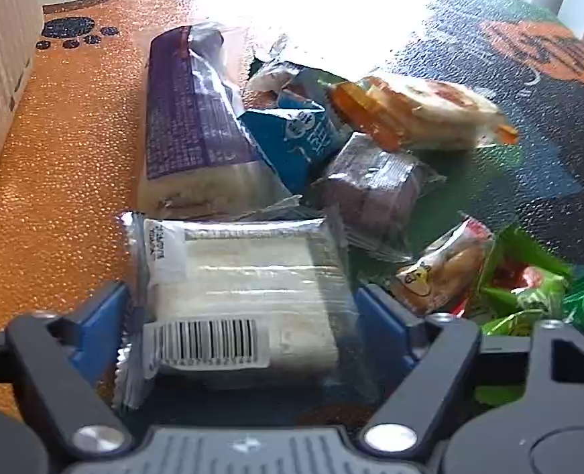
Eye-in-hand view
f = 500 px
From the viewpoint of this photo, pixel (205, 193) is 7.1 inches away.
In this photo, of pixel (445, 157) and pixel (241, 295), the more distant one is pixel (445, 157).
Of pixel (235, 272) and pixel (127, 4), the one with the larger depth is pixel (127, 4).
